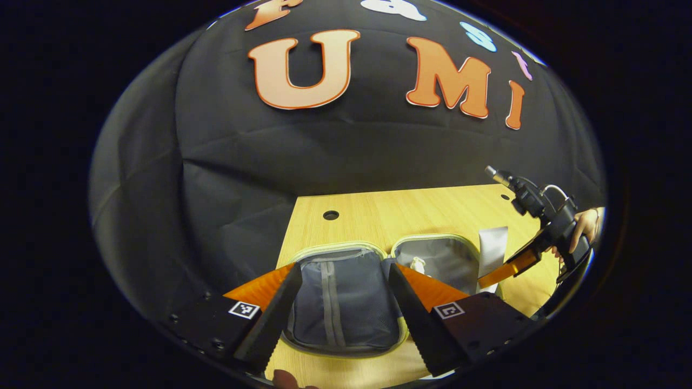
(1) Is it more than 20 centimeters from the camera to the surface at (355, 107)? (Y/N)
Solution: Y.
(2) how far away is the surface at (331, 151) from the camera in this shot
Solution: That's 57.3 centimeters.
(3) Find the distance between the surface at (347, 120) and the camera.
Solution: 49.2 centimeters from the camera.
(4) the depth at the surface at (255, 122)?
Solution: Estimated at 45.5 centimeters.
